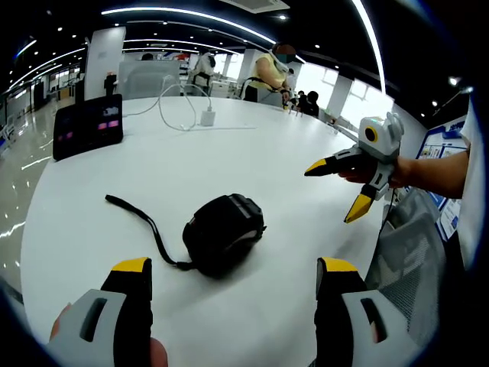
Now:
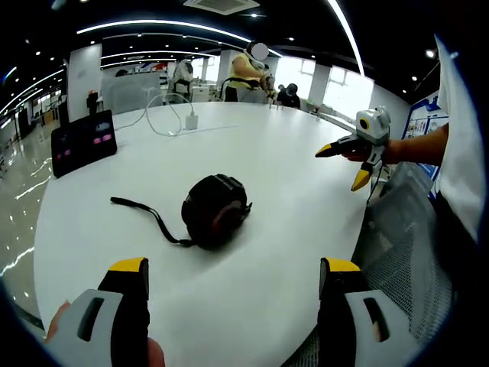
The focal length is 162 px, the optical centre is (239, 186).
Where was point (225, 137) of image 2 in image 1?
[241, 139]
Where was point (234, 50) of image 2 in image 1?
[259, 50]
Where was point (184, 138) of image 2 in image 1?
[197, 134]
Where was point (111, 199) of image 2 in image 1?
[107, 197]
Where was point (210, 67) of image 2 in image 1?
[232, 64]
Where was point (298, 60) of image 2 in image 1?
[321, 69]
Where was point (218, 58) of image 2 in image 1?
[241, 56]
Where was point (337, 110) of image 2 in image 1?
[353, 124]
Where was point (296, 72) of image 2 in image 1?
[318, 80]
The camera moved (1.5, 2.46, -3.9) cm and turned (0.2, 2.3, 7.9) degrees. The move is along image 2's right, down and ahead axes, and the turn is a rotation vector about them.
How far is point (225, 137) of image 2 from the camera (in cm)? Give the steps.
Same point in image 1: (241, 139)
Lens distortion: small
Without the rotation = (241, 139) rotated by (-0.2, -2.3, -7.9) degrees = (228, 140)
Parallax in x = 228 - 225 = 3 px, too small to triangulate
Estimated depth ~ 55.3 cm
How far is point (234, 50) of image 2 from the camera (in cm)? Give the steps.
Same point in image 1: (259, 50)
Lens distortion: too large to triangulate
Estimated depth ~ 462.4 cm
